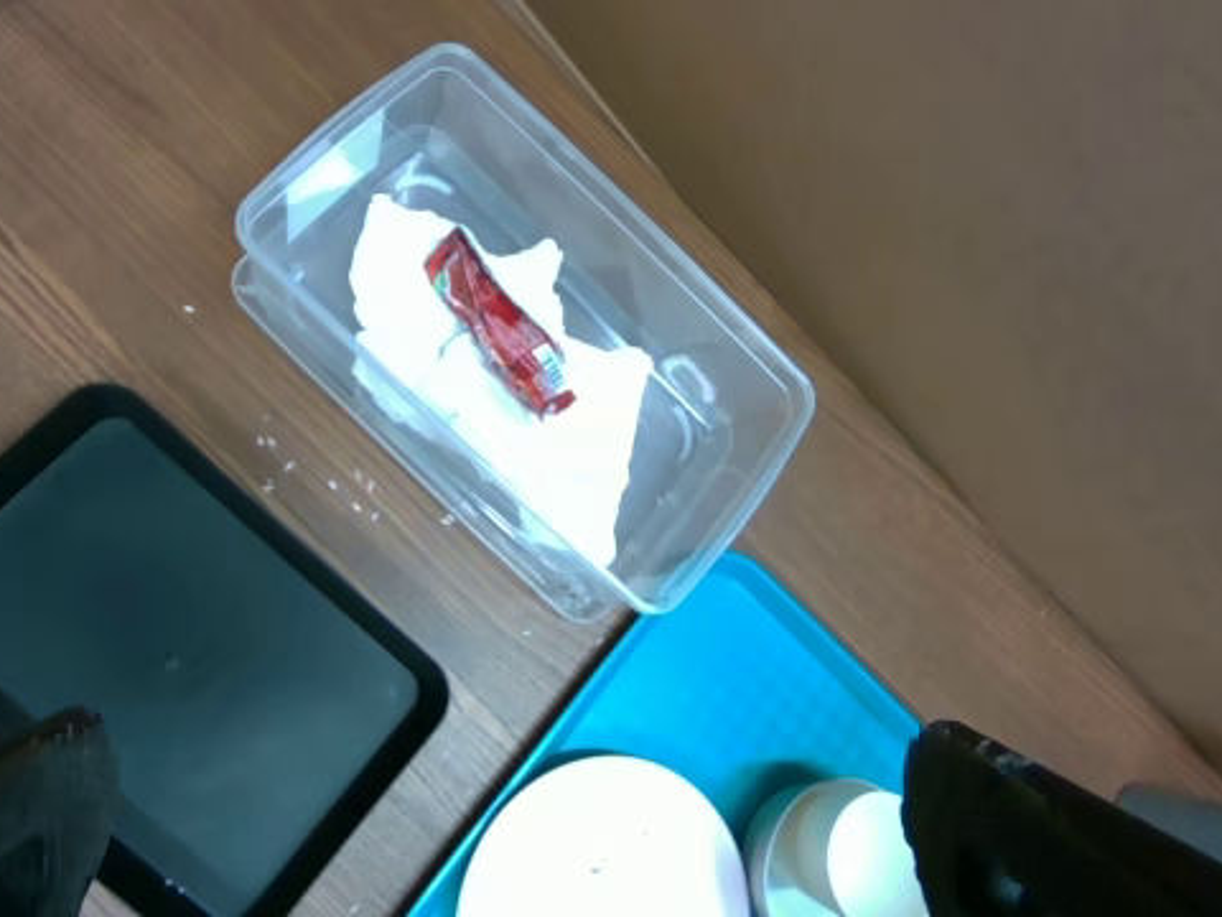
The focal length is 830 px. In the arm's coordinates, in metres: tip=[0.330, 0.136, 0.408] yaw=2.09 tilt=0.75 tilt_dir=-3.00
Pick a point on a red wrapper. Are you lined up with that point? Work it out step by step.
Red wrapper: pixel (520, 347)
Where the gripper would land, going straight down: (278, 669)
Error right in the picture ≈ 0.133 m
Error up in the picture ≈ 0.203 m
Picture right, in the arm's axes = (cos(yaw), sin(yaw)) = (cos(2.09), sin(2.09)) = (-0.496, 0.868)
Picture up, in the arm's axes = (-sin(yaw), cos(yaw)) = (-0.868, -0.496)
Move = error right · picture right + error up · picture up = 0.133 · (-0.496, 0.868) + 0.203 · (-0.868, -0.496) = (-0.242, 0.015) m
New position = tip + move = (0.330, 0.136) + (-0.242, 0.015) = (0.088, 0.151) m
Length of the move = √((-0.242)² + 0.015²) = 0.242 m
Lined up (within 0.02 m)? 0.242 ≥ 0.02, so no
